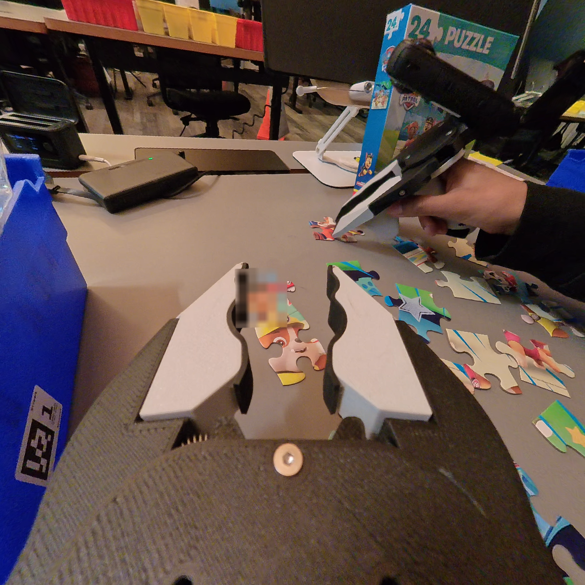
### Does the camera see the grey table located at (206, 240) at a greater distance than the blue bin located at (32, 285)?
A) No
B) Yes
B) Yes

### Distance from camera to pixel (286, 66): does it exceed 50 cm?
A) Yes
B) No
B) No

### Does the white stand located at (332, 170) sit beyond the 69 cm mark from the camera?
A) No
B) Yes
A) No

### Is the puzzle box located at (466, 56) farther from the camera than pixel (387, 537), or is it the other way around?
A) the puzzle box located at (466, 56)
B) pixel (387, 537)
A) the puzzle box located at (466, 56)

